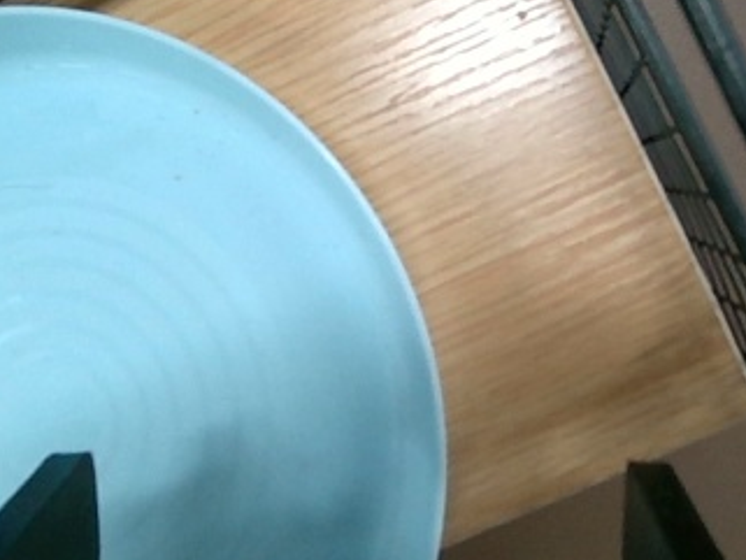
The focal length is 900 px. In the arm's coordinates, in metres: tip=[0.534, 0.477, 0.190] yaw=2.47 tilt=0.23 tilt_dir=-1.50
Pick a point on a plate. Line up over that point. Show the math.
Plate: pixel (19, 233)
Where the gripper would land: (399, 443)
Error right in the picture ≈ -0.088 m
Error up in the picture ≈ 0.045 m
Picture right, in the arm's axes = (cos(yaw), sin(yaw)) = (cos(2.47), sin(2.47)) = (-0.783, 0.622)
Picture up, in the arm's axes = (-sin(yaw), cos(yaw)) = (-0.622, -0.783)
Move = error right × picture right + error up × picture up = -0.088 × (-0.783, 0.622) + 0.045 × (-0.622, -0.783) = (0.041, -0.090) m
Goal = tip + move = (0.534, 0.477) + (0.041, -0.090) = (0.575, 0.387) m
Distance to move = √(0.041² + (-0.090)²) = 0.099 m
Lined up already (within 0.02 m)? 0.099 ≥ 0.02, so no
